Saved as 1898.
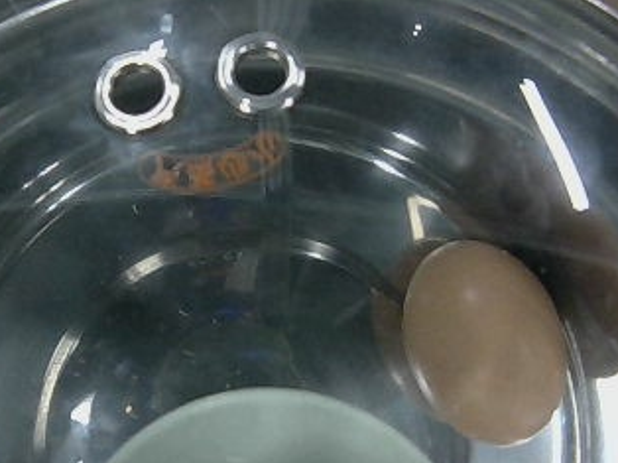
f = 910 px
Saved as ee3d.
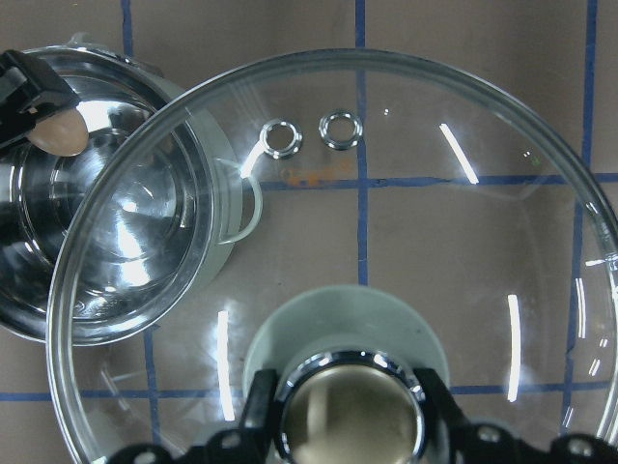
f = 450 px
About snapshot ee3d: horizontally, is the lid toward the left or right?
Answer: right
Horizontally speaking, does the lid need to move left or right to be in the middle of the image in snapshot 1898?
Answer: right
